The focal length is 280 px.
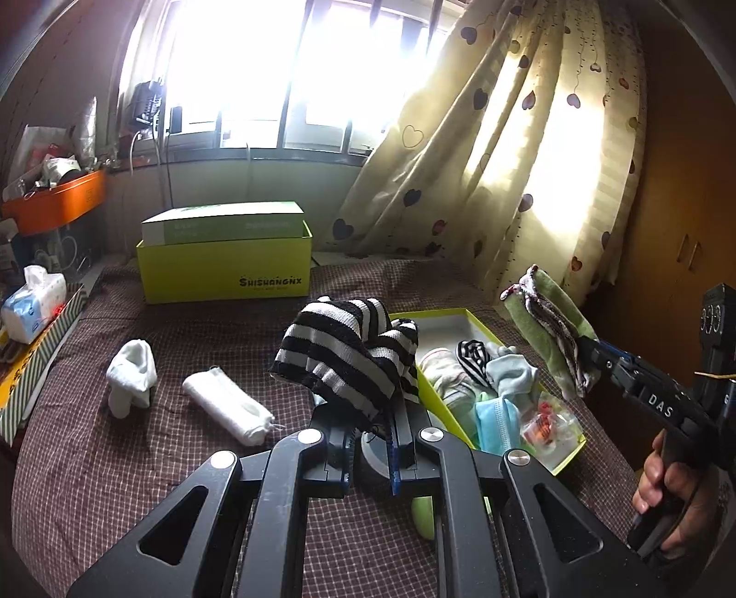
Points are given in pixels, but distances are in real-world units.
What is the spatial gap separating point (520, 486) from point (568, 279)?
3.375ft

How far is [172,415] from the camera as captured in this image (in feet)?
0.732

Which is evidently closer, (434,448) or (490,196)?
(434,448)

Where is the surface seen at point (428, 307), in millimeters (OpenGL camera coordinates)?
(109, 2, -486)

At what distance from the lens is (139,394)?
0.204m

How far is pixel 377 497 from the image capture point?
0.207 metres

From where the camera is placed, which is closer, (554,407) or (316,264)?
(554,407)

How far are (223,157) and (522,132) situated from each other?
69.2 cm

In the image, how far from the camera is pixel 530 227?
0.739m

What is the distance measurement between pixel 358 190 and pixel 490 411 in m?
0.508

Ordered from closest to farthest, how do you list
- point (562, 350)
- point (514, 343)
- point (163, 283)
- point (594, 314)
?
point (562, 350) → point (163, 283) → point (514, 343) → point (594, 314)

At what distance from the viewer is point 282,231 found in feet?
1.233

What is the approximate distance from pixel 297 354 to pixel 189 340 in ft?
0.991

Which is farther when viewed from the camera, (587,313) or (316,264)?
(587,313)

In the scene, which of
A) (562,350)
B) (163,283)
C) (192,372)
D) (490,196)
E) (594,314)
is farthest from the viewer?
(594,314)

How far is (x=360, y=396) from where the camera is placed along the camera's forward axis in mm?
88

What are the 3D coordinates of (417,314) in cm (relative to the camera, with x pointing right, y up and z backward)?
(7.5, -0.9, -40.3)

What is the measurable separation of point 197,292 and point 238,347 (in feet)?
0.444

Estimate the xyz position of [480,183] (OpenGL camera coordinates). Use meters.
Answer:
(0.300, 0.329, -0.649)

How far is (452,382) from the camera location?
0.279 m

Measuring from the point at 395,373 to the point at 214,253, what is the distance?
356 mm

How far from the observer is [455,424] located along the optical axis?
25.1 centimetres

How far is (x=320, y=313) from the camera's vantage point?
9.8cm
